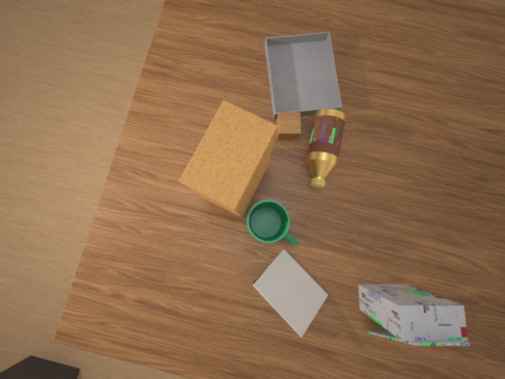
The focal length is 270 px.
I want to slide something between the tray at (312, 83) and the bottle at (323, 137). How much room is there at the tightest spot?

About 9 millimeters

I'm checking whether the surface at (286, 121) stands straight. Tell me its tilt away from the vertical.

About 90°

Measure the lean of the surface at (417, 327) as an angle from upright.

About 90°

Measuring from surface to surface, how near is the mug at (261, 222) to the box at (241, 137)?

About 12 millimeters

